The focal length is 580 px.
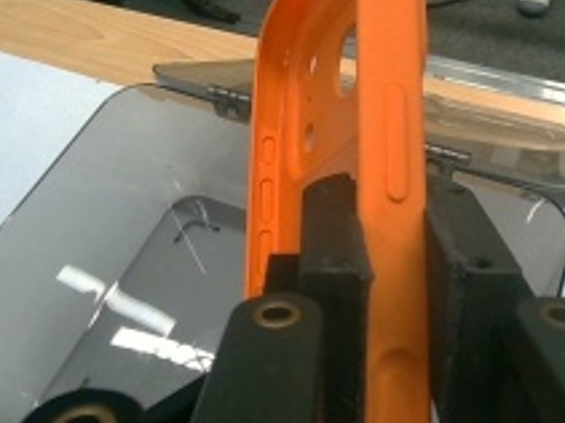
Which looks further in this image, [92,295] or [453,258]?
[92,295]

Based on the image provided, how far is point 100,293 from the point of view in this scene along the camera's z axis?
13.75 inches

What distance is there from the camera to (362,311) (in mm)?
75

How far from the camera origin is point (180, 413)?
0.068m

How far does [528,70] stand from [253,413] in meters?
1.385

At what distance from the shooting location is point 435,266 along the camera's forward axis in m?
0.081

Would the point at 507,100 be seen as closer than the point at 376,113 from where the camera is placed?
No

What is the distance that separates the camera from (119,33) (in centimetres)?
53.0

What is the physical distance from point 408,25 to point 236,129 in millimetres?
316

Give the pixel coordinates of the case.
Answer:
[344, 116]

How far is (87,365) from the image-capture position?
329 mm

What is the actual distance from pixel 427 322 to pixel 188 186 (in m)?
0.317

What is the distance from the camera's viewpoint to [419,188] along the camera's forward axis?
9.0cm

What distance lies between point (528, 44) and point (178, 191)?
3.925ft

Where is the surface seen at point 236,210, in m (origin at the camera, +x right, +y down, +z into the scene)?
(-0.028, -0.001, 0.371)

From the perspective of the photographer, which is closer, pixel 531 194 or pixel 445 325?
pixel 445 325

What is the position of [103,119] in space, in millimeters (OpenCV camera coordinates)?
(-90, -47, 300)

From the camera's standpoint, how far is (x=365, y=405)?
0.079m
